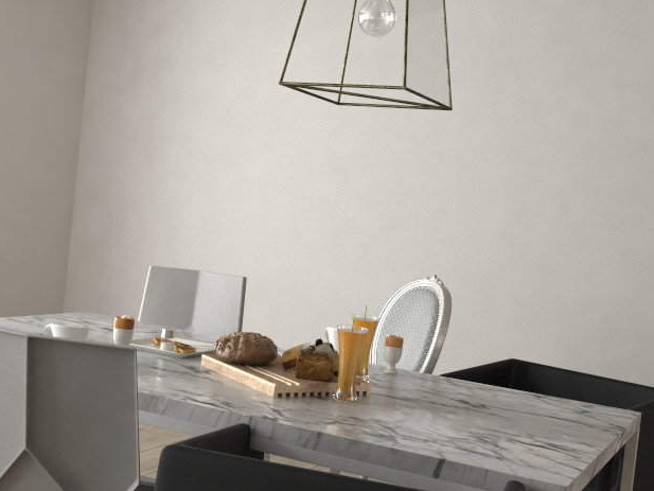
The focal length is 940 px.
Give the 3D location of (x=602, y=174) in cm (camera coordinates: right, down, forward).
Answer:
(134, -34, 456)

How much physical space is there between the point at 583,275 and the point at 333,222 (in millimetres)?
1388

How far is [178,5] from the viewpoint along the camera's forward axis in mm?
5684

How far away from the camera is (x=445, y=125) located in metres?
4.92

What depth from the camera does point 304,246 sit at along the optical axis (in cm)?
528

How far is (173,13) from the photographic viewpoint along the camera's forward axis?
570 cm

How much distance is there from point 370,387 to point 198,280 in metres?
1.34

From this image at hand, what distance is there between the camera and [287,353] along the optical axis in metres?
2.25

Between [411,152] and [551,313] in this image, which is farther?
[411,152]

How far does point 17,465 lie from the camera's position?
1620mm

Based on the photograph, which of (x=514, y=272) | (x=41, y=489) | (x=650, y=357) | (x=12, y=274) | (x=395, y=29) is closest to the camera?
(x=41, y=489)

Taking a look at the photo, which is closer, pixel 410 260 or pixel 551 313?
pixel 551 313

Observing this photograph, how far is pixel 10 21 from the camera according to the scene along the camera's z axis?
5.38 metres

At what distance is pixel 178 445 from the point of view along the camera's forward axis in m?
1.52

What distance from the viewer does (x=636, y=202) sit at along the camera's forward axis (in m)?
4.49

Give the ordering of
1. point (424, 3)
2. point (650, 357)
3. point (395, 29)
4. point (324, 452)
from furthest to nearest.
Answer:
point (395, 29), point (650, 357), point (424, 3), point (324, 452)

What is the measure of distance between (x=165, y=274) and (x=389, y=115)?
2.08 m

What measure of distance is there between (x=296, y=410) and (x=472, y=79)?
3.27m

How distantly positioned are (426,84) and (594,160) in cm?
271

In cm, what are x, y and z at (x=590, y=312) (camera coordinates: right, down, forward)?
(128, 33, 457)

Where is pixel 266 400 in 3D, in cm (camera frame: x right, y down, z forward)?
(-13, 33, 200)

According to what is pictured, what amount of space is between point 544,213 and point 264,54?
73.6 inches
